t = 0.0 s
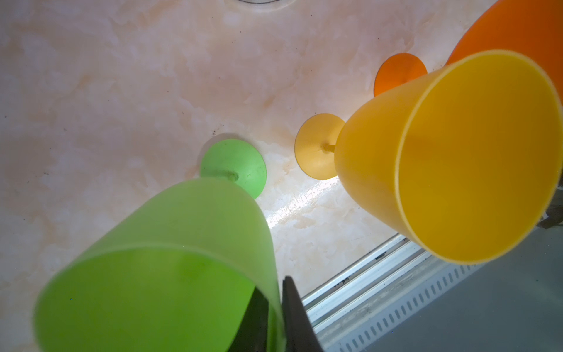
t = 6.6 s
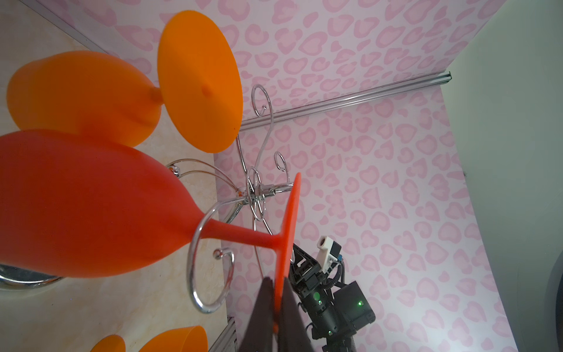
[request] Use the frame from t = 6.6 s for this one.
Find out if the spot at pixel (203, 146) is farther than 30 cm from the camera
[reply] nope
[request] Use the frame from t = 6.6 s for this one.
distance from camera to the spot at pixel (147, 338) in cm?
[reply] Around 41.0 cm.
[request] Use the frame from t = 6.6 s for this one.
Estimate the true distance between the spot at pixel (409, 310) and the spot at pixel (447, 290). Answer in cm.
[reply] They're about 14.5 cm apart.
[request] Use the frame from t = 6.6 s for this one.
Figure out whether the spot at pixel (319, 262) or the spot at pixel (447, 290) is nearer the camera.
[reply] The spot at pixel (319, 262) is in front.
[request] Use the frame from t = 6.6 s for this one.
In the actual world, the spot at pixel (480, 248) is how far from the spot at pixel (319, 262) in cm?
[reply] Around 64.7 cm, point to point.
